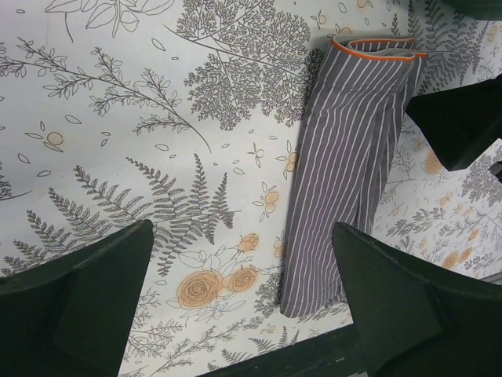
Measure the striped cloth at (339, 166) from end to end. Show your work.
True size: about 25.7 cm
Edges: (292, 317), (380, 38)
Size in the image = sqrt((380 - 292)^2 + (317 - 38)^2) = 293 px
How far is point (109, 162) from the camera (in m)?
0.185
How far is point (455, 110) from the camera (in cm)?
22.6
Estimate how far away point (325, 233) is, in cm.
28.4
